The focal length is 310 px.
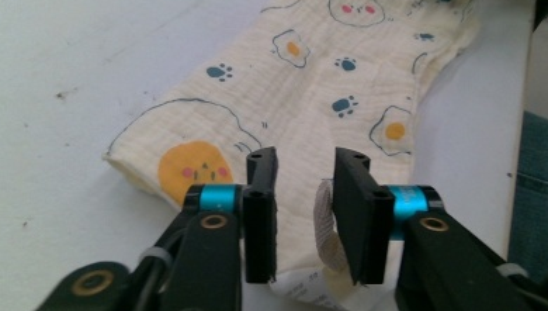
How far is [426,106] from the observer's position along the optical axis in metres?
0.208

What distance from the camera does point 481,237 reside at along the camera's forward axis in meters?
0.148

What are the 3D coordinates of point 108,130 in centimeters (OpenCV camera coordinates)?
(-9.6, -1.5, 17.7)

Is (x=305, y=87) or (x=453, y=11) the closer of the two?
(x=305, y=87)

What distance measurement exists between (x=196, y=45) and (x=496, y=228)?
22.7cm

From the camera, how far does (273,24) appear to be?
0.712ft

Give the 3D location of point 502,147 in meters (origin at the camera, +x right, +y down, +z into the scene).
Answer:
(0.142, -0.005, 0.188)

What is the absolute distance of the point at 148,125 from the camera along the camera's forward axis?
0.148 meters

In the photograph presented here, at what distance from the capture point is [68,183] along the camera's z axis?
0.505ft

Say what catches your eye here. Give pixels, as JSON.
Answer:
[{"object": "white fabric label", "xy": [305, 287]}]

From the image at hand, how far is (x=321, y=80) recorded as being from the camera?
206 mm

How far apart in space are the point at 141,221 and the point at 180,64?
123mm

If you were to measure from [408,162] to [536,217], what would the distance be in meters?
0.179

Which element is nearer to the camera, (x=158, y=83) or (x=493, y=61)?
(x=158, y=83)

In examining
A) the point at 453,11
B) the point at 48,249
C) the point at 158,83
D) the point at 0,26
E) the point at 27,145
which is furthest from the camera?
the point at 453,11

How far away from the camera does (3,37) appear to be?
226 millimetres

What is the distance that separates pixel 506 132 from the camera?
196 millimetres

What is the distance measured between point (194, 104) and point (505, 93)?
22.1 centimetres
